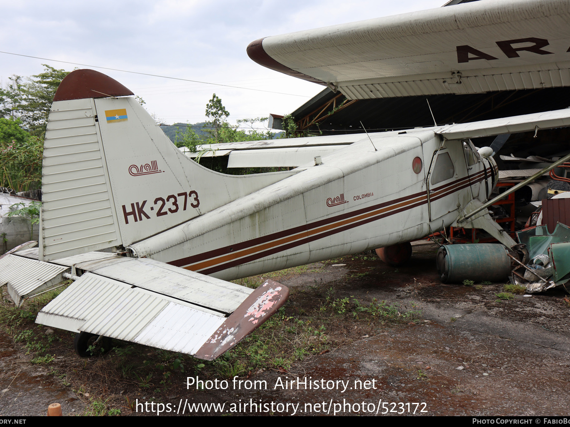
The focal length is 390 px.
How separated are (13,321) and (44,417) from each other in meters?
3.08

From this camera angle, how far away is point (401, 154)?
6.82 metres

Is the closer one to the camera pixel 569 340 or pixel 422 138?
pixel 569 340

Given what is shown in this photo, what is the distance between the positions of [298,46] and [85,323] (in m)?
6.61

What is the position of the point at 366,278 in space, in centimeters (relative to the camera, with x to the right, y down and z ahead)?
(169, 134, 809)

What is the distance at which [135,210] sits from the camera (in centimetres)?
435

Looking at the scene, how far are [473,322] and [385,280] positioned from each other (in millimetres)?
2534

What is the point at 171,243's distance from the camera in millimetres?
4336

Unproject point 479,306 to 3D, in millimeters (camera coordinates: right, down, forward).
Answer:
(3056, 1455, 6135)

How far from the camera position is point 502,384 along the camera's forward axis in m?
3.78

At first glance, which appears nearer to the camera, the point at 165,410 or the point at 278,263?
the point at 165,410

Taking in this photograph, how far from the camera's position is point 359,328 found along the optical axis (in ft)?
17.5

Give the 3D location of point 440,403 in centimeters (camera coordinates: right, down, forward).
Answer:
(138, 169, 346)

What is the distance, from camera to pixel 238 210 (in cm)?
477

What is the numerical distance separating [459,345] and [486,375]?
2.45 ft

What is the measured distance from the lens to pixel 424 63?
817 centimetres

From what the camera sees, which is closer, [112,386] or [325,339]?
[112,386]

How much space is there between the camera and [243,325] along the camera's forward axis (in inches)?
92.9

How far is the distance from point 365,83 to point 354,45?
97.7 inches

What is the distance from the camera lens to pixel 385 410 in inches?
134

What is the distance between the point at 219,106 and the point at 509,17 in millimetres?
32296

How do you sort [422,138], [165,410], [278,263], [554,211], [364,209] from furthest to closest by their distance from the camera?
[554,211] > [422,138] > [364,209] > [278,263] > [165,410]

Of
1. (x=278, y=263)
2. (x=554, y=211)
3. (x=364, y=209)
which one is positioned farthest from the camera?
(x=554, y=211)
